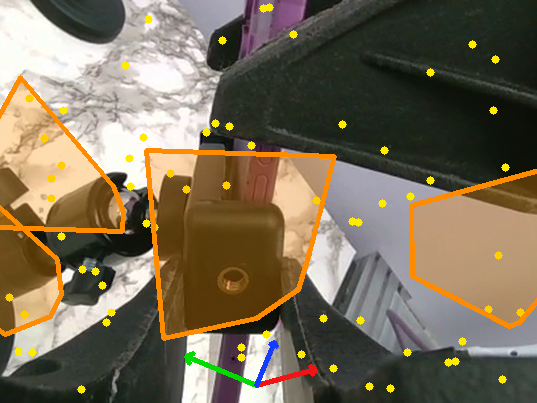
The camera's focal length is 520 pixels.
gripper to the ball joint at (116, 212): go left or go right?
Left, no doubt.

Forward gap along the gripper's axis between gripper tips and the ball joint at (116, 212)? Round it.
2 cm.

